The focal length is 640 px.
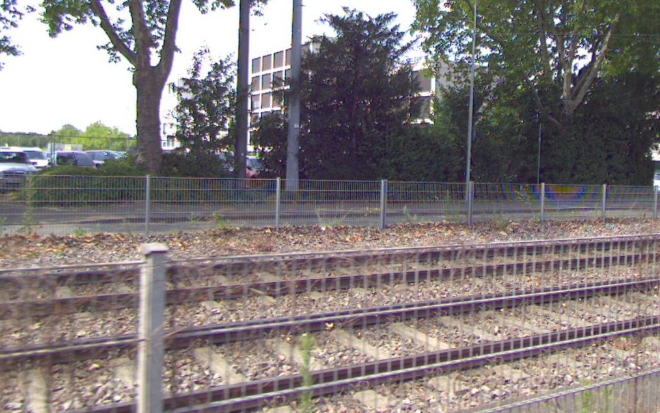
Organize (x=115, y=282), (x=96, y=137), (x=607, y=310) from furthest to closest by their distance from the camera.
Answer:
(x=96, y=137), (x=115, y=282), (x=607, y=310)

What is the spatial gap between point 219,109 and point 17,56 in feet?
21.3

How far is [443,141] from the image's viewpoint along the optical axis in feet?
88.7

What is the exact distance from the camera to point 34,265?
9.30 m

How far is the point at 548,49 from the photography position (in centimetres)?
3302

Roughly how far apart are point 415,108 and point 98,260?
18.0 metres

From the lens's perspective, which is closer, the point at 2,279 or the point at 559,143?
the point at 2,279

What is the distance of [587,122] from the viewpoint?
3227 centimetres

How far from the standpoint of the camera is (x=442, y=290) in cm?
816

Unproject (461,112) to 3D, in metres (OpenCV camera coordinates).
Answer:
(6.03, -4.13, 28.92)

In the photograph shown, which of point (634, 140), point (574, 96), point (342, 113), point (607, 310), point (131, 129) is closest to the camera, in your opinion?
point (607, 310)

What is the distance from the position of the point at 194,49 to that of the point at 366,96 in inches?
255

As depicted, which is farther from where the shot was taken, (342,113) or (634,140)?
(634,140)

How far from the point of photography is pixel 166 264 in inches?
377

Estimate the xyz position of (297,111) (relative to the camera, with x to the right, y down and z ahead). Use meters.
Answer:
(-1.24, -3.59, 25.10)

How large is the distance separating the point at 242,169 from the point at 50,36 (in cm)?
1134

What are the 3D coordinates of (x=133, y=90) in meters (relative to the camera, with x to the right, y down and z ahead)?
(-6.43, -3.64, 21.02)

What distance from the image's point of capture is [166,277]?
8.66m

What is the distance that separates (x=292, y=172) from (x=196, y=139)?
388cm

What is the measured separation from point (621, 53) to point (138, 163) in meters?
29.2

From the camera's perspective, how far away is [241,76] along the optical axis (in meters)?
23.2

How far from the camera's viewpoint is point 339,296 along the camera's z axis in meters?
7.91

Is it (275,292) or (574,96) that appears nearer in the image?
(275,292)
